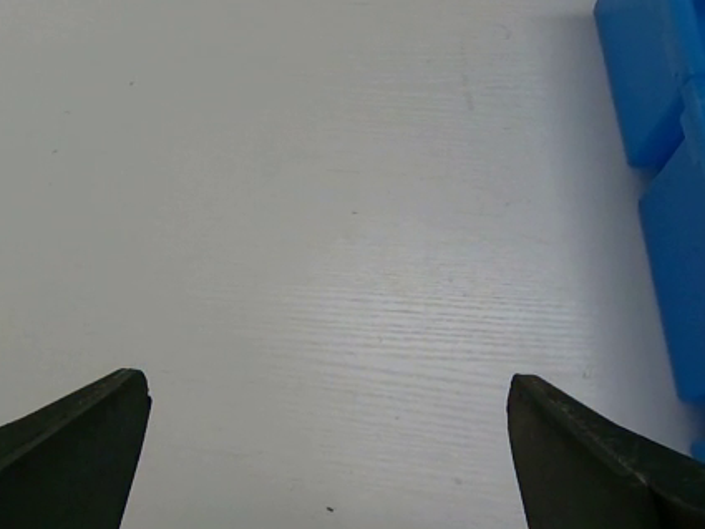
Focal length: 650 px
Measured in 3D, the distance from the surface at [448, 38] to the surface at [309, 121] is 116 mm.
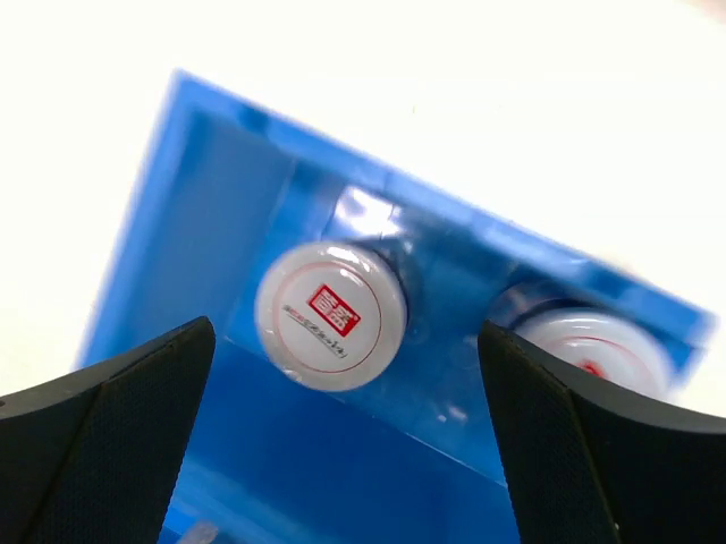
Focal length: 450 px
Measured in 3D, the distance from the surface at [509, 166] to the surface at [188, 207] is 174 mm.
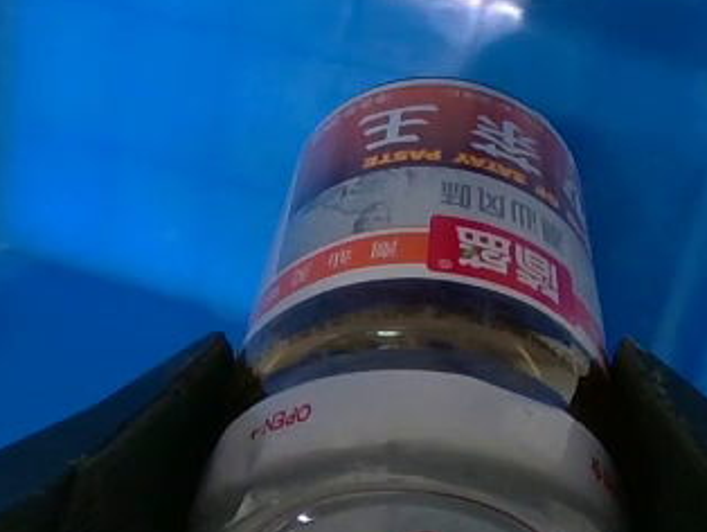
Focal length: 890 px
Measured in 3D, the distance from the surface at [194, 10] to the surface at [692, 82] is 138 mm.
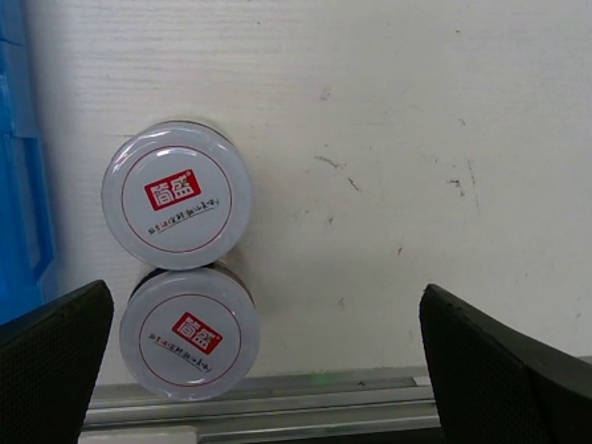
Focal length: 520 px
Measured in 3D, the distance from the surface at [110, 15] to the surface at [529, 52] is 246 mm.
